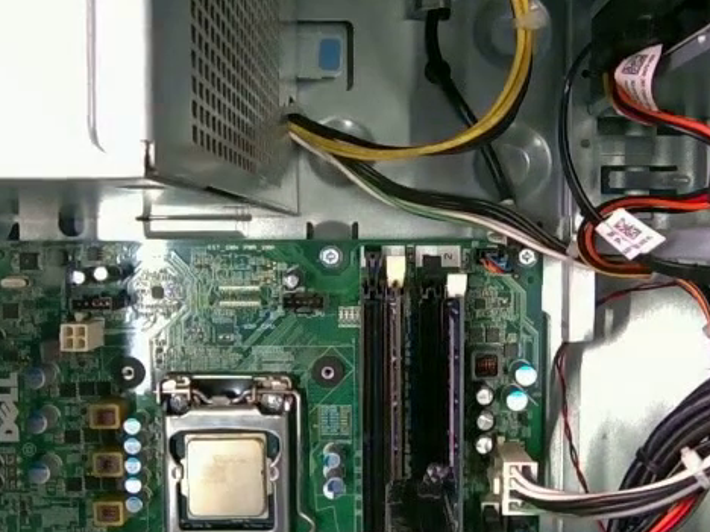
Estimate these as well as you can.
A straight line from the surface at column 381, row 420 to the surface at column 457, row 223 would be 8 centimetres long.
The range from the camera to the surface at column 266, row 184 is 17 centimetres.
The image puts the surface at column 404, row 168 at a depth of 23 centimetres.
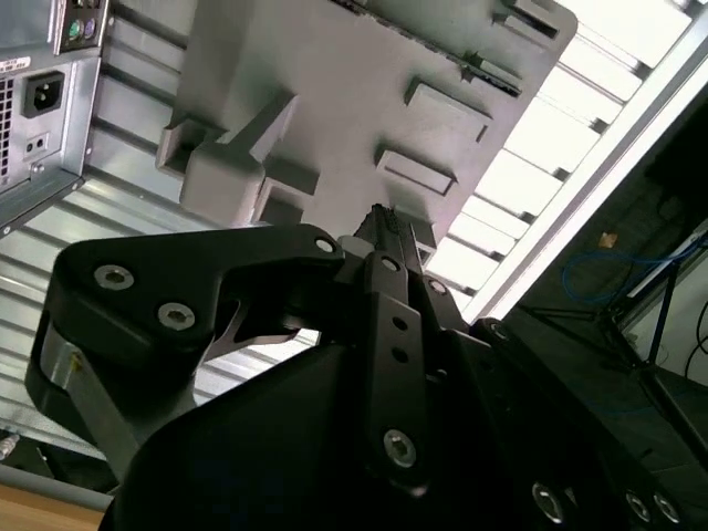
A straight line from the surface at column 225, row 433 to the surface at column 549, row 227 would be 33 centimetres long.
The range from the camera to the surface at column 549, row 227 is 34 centimetres.
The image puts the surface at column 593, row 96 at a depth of 29 centimetres.
